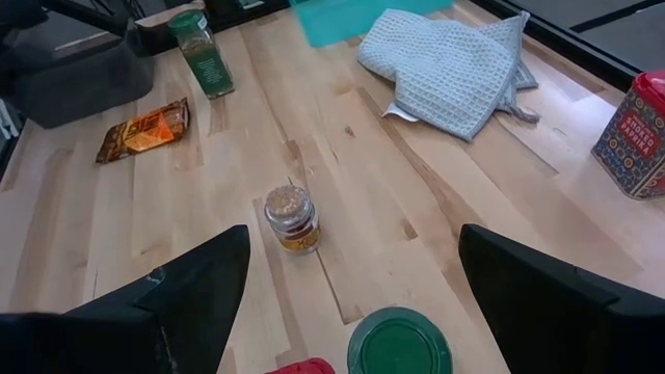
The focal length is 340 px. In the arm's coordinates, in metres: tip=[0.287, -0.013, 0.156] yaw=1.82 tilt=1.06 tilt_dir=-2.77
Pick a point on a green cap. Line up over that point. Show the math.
Green cap: at (400, 341)
Going straight down, the gripper lands at: (382, 310)
Error right in the image ≈ 0.007 m
Error up in the image ≈ -0.014 m
Image right, in the arm's axes = (cos(yaw), sin(yaw)) = (cos(1.82), sin(1.82)) = (-0.247, 0.969)
Image up, in the arm's axes = (-sin(yaw), cos(yaw)) = (-0.969, -0.247)
Move = error right · image right + error up · image up = 0.007 · (-0.247, 0.969) + (-0.014) · (-0.969, -0.247) = (0.012, 0.010) m
New position = tip + move = (0.287, -0.013) + (0.012, 0.010) = (0.299, -0.003) m
Distance to move = √(0.012² + 0.010²) = 0.016 m
Lined up before the move (within 0.02 m)? 0.016 < 0.02, so yes
